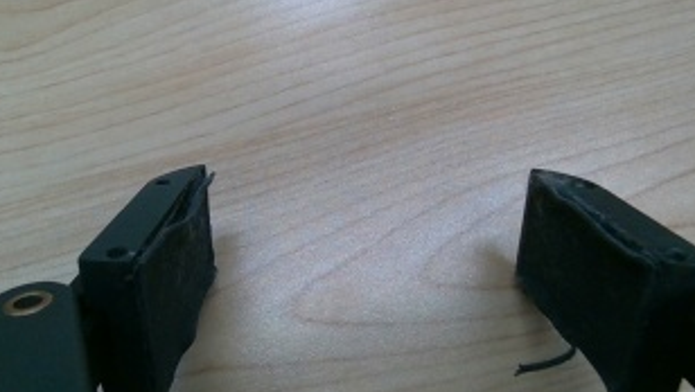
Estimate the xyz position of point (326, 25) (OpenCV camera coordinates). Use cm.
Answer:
(-0.7, -5.1, 14.7)

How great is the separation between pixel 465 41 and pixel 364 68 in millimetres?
32

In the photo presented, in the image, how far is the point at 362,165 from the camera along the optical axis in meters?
0.12

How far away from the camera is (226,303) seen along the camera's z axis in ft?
0.35

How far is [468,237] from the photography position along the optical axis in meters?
0.12

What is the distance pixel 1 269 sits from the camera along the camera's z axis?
0.11 meters

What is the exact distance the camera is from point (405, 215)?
11.9 centimetres

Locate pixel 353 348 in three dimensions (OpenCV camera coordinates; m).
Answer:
(0.001, 0.033, 0.105)

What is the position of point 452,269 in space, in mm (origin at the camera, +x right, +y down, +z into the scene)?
(24, 17, 114)

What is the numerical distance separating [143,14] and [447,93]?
0.311 ft

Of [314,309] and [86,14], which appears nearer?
[314,309]

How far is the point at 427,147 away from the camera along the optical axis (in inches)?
5.04

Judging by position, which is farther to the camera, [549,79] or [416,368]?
[549,79]

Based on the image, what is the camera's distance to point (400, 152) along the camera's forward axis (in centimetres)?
12.7

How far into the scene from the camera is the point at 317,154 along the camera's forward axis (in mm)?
126

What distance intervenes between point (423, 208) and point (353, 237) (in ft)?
0.06

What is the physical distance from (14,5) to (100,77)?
45 mm

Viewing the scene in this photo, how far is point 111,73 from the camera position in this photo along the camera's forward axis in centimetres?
13.5

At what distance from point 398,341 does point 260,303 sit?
3.1 centimetres

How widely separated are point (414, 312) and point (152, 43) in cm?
10.6
